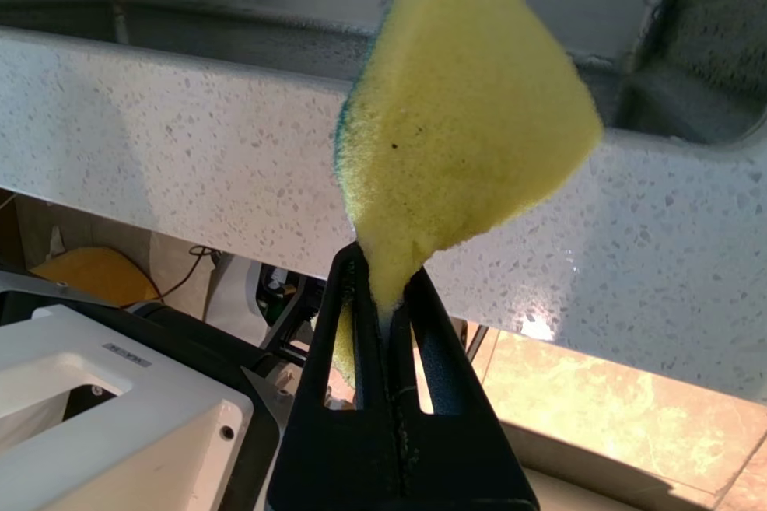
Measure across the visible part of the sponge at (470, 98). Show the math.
Physical size ≈ 5.4 cm
Edges: (344, 200), (551, 34)
Size in the image = √((551 - 344)² + (200 - 34)²) = 265 px
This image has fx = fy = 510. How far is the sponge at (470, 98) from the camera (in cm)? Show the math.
Distance = focal length · physical size / size in the image = 510 · 5.4 / 265 = 10.4 cm
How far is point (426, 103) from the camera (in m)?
0.098
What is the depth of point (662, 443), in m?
1.178
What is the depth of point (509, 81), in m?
0.101
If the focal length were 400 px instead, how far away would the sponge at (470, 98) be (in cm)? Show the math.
Distance = focal length · physical size / size in the image = 400 · 5.4 / 265 = 8.2 cm
